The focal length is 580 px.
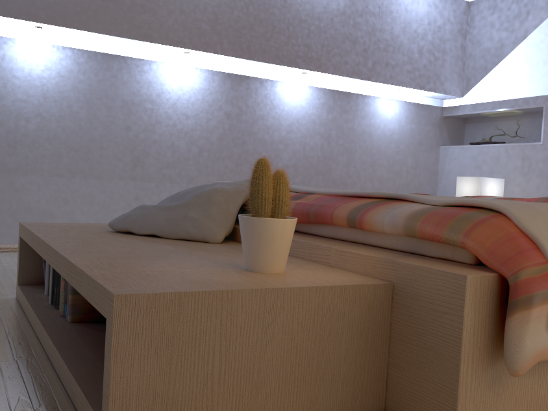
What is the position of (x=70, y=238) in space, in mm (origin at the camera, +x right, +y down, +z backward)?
(-649, 106, -1825)

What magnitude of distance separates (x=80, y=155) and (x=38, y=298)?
5.94 feet

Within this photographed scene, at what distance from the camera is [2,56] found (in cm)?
344

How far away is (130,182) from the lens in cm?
387

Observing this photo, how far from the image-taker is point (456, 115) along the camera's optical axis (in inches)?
202

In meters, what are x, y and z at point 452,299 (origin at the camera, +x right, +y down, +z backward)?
(0.36, 0.19, -1.18)

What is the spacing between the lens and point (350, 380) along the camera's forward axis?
50.6 inches

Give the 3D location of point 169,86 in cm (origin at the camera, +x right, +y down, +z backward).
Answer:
(-73, -82, -397)

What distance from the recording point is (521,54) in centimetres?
458

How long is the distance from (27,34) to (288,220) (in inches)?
113

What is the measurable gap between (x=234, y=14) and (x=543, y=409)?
330cm

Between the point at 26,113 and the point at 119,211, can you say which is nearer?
the point at 26,113

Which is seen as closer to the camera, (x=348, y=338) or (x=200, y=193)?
(x=348, y=338)

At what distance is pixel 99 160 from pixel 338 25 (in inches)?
80.7

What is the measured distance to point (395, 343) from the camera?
132 cm

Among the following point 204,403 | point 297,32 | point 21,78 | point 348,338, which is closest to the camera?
point 204,403

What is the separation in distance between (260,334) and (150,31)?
9.66 feet

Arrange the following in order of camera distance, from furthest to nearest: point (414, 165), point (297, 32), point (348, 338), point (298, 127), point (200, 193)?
1. point (414, 165)
2. point (298, 127)
3. point (297, 32)
4. point (200, 193)
5. point (348, 338)

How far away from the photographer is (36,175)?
3574mm

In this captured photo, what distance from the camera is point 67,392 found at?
133 cm

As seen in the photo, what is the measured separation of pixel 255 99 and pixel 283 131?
1.10 ft

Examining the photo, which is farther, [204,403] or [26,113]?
[26,113]

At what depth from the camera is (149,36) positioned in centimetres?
365
